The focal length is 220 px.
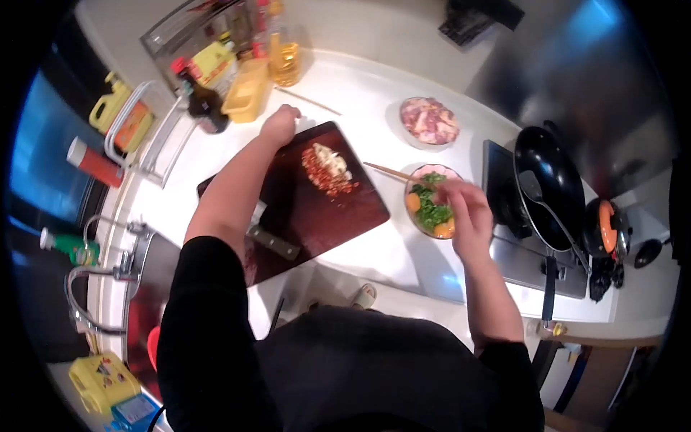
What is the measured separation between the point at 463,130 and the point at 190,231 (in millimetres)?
705

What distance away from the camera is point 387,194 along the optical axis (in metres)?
0.487

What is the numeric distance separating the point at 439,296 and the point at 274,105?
66.3 cm

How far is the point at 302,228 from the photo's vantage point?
1.467 feet

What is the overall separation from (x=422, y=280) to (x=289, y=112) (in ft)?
1.500

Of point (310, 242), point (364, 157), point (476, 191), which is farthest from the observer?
point (364, 157)

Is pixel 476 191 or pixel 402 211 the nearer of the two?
pixel 476 191

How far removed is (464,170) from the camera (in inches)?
21.43

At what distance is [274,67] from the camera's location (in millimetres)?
515

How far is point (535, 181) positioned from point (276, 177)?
0.700 m

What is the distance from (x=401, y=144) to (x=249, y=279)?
49.0cm

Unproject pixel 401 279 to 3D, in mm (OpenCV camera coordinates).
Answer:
(117, 156, 462)

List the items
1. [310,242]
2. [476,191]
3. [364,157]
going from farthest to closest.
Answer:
[364,157]
[310,242]
[476,191]

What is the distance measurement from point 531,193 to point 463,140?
0.255m

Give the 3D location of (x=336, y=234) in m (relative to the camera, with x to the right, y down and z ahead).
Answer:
(-0.024, 0.054, 0.461)

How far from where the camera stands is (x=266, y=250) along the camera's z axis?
426mm

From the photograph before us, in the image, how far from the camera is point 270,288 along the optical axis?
1.421ft

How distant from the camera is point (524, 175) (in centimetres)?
47.0

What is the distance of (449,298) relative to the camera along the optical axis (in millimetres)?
450

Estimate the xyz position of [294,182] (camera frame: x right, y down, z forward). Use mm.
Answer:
(-121, -57, 482)

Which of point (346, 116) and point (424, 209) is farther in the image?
point (346, 116)

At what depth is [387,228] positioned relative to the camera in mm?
484
